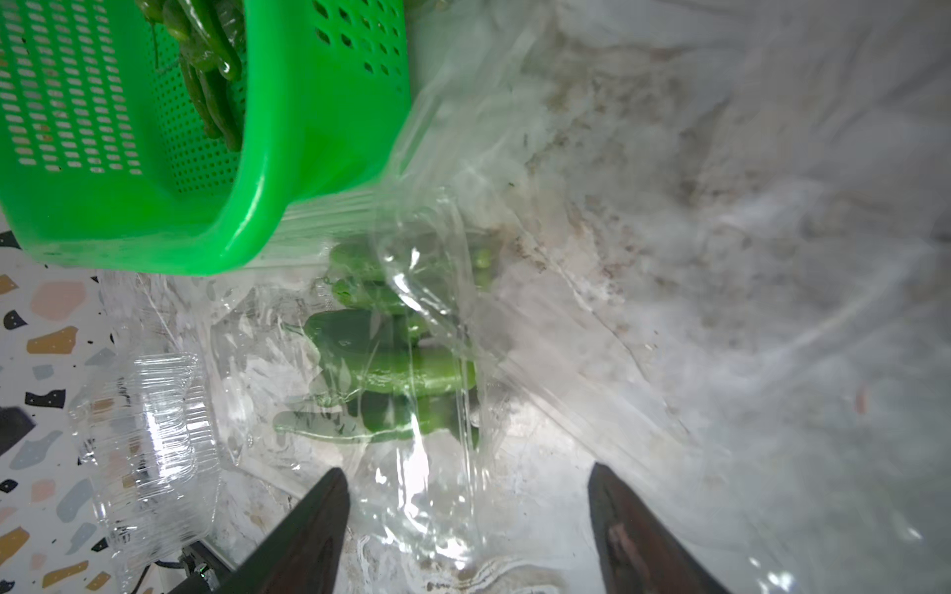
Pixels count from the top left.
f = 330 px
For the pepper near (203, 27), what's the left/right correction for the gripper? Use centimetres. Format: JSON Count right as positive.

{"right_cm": -14}

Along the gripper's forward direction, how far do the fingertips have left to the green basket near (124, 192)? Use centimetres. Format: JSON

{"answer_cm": 24}

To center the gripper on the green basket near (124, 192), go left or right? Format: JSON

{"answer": "left"}

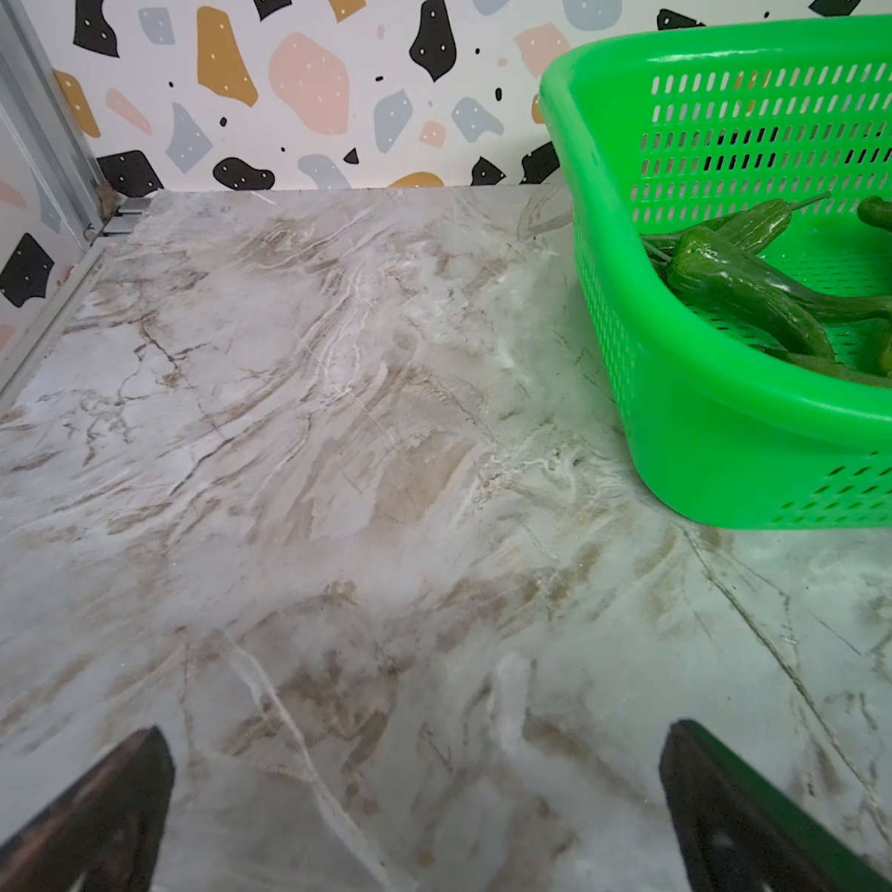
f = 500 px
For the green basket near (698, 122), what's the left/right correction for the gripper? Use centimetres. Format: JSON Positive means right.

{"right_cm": 15}

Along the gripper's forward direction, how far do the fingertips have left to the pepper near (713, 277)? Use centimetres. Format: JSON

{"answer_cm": 20}

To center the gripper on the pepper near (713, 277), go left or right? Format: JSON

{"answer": "right"}

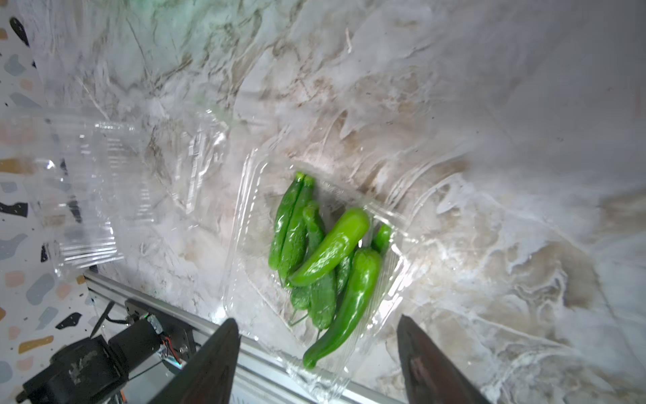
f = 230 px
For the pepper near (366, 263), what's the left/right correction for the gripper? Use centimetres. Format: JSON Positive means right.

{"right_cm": 3}

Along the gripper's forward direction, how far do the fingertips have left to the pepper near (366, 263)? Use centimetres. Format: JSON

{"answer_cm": 7}

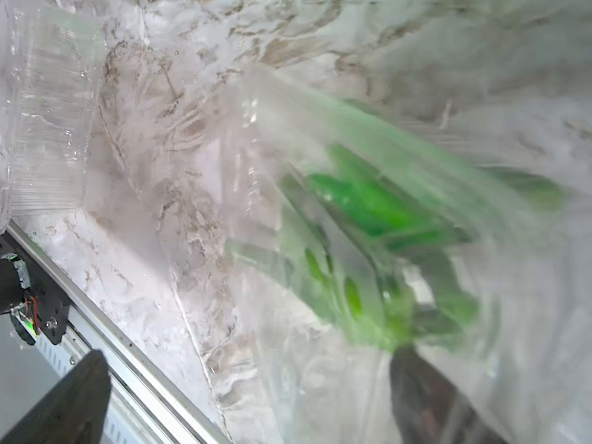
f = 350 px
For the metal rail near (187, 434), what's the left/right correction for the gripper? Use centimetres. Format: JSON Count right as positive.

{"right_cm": -6}

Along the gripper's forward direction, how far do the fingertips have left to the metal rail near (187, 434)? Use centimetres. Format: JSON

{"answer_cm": 13}

